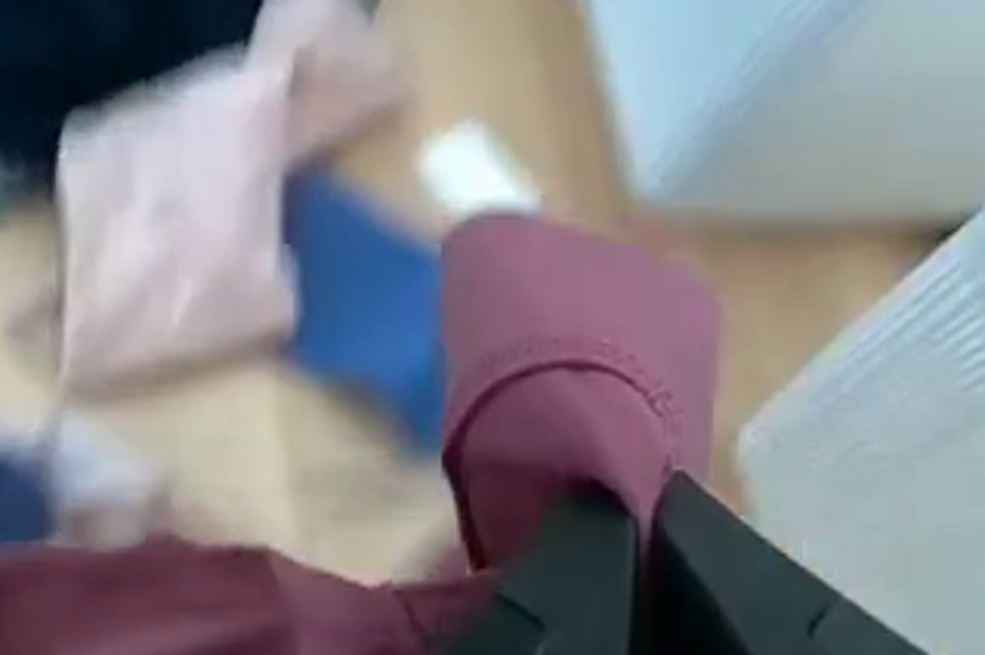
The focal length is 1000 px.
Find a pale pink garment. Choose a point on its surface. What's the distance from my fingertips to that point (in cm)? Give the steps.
Where the fingertips would meet: pixel (632, 523), depth ≈ 10.9 cm
Pale pink garment: pixel (174, 298), depth ≈ 36.5 cm
Forward = object depth − fingertip depth = 36.5 − 10.9 = 25.6 cm
Right of the fingertips ≈ -14.2 cm
Down from the fingertips ≈ -3.8 cm
Total distance = √(forward² + right² + down²) = √(25.6² + (-14.2)² + (-3.8)²) = 29.5 cm
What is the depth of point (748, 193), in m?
0.435
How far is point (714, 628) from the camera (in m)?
0.073
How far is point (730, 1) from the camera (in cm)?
37.2
